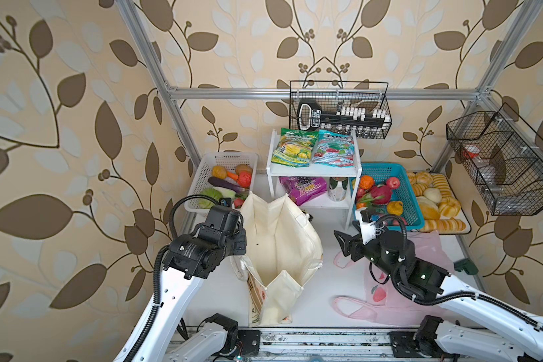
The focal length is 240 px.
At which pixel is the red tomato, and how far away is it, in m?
(244, 179), 1.091 m
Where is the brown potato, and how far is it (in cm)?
(218, 171), 114.0 cm
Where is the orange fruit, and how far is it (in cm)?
(366, 181), 104.8 cm
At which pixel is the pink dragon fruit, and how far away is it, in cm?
(381, 195), 102.8 cm
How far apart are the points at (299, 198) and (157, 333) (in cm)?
54.7
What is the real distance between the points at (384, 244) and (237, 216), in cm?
33.1
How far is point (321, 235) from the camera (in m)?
0.714
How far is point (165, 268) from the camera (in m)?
0.432
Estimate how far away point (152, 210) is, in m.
0.867
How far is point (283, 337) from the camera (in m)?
0.767
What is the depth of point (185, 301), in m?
0.428
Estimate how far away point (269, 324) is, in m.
0.783
